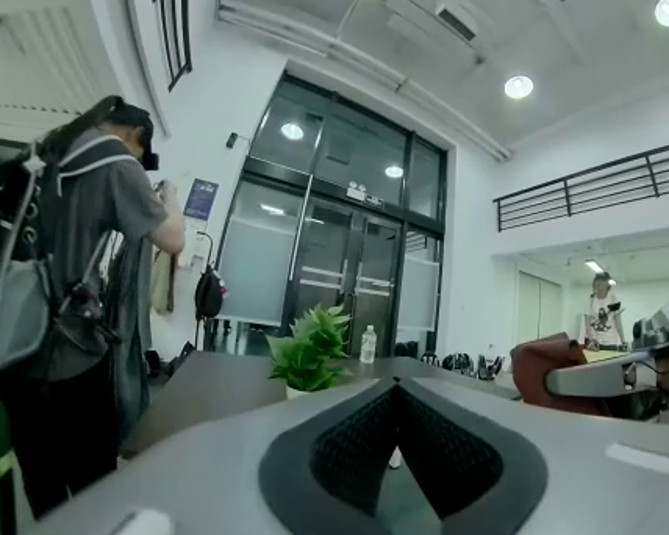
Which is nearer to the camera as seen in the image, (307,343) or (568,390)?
(568,390)

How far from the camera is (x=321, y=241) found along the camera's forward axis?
338.2 centimetres

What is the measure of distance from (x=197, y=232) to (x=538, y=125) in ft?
20.51

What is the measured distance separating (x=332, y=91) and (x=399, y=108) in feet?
4.04

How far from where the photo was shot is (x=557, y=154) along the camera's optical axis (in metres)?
3.00

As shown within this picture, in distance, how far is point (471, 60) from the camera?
2744 millimetres

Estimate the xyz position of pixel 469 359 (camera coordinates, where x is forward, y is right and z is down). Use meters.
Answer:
(3.411, 2.219, 1.600)

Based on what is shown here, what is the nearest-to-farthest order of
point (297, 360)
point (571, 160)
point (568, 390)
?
point (568, 390)
point (297, 360)
point (571, 160)

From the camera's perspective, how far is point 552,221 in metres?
3.04

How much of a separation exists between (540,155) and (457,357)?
174.67 inches

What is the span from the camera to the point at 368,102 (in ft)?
12.07

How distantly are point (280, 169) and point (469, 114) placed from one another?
399.6 centimetres

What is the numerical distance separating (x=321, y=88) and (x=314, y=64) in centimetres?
43.0

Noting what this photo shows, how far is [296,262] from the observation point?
125.95 inches

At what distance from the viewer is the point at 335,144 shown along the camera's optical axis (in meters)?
3.63

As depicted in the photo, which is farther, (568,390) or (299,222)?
(299,222)

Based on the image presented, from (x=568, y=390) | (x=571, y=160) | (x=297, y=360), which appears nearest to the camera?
(x=568, y=390)

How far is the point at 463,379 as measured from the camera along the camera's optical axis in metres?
0.97

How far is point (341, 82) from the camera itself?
3353 mm

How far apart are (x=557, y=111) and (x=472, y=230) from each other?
3.13 m

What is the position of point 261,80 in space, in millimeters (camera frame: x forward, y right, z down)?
(2905, -1171, -2614)

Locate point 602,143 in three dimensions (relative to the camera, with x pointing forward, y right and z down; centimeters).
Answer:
(211.6, 448.4, -225.4)

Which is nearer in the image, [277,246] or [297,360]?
[297,360]
